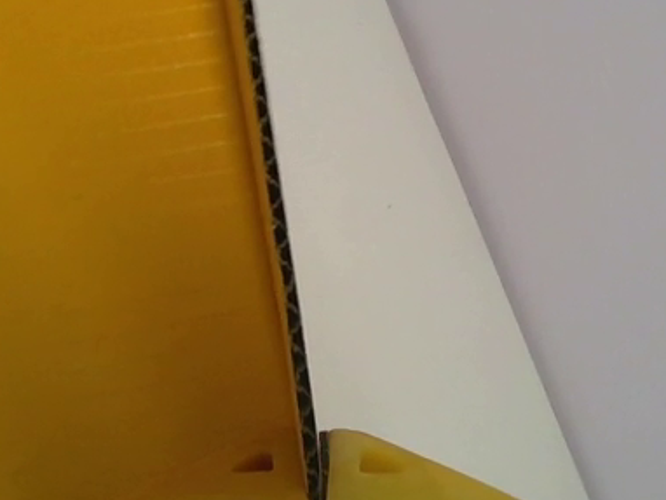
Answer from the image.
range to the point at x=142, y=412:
12 cm
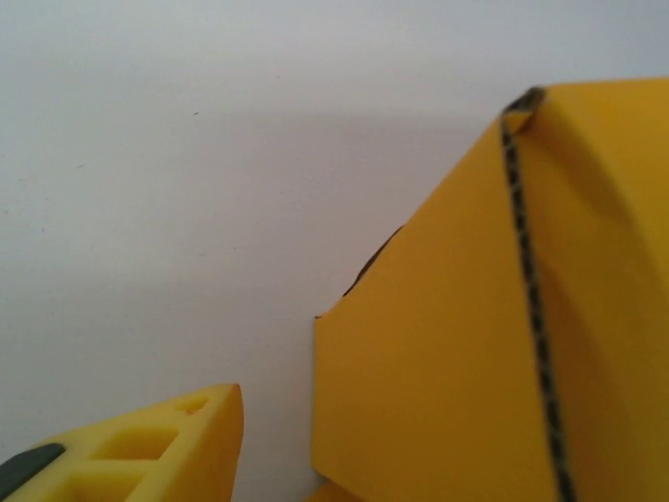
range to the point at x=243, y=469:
11 cm
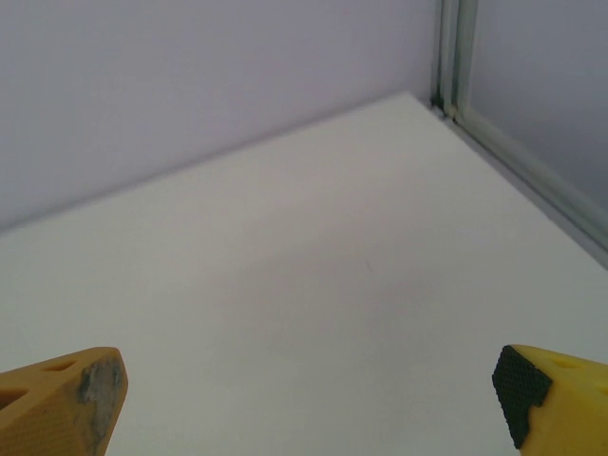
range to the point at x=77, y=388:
8 cm
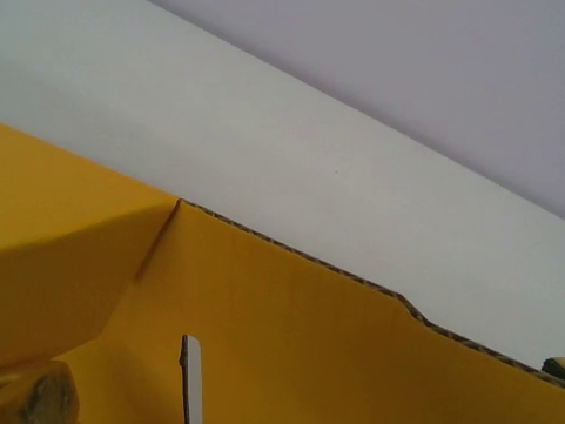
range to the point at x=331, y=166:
40 cm
